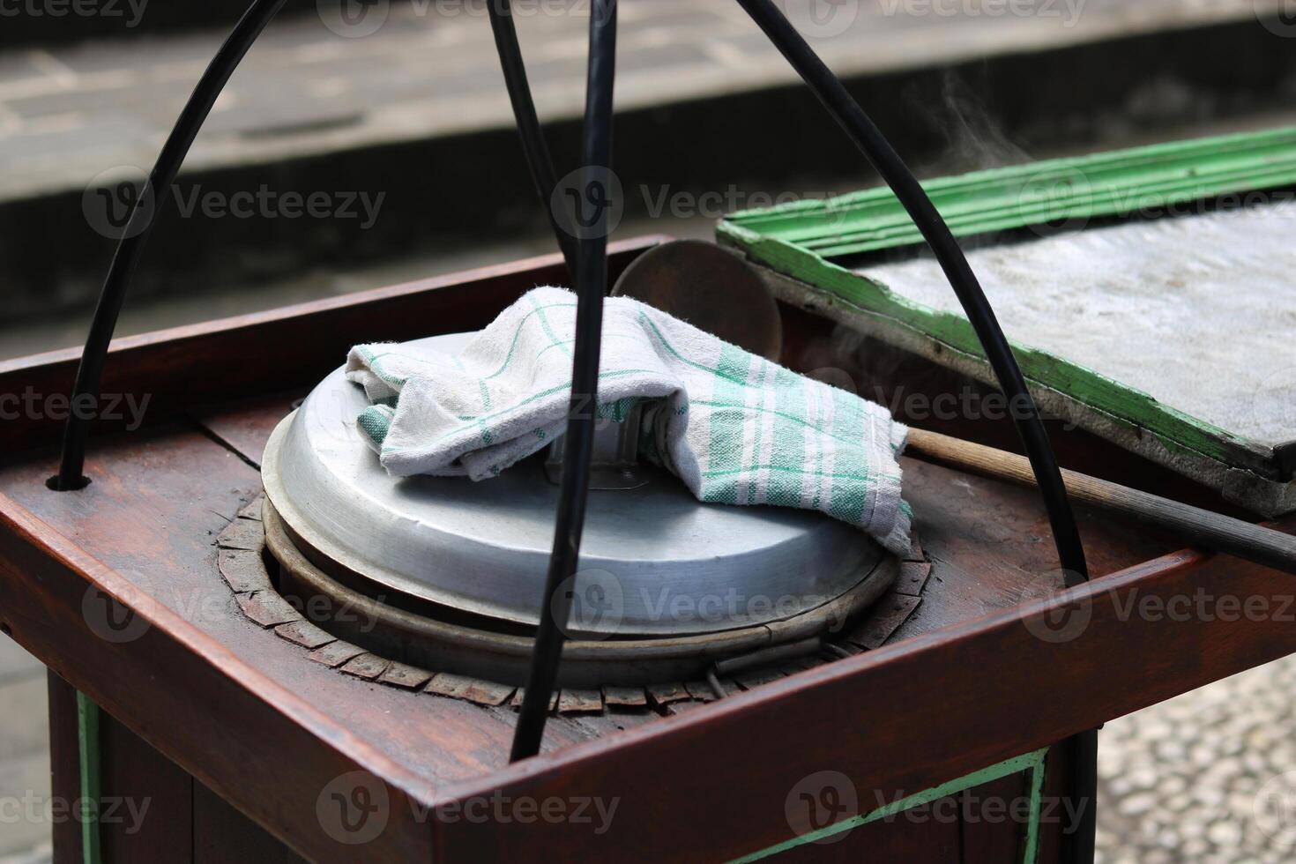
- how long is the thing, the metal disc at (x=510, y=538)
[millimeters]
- 328 mm
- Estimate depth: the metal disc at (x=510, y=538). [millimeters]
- 1251 mm
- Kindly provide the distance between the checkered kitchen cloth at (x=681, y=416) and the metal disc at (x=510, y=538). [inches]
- 5.3 in
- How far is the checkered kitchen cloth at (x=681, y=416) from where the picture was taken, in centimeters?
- 132.5 cm
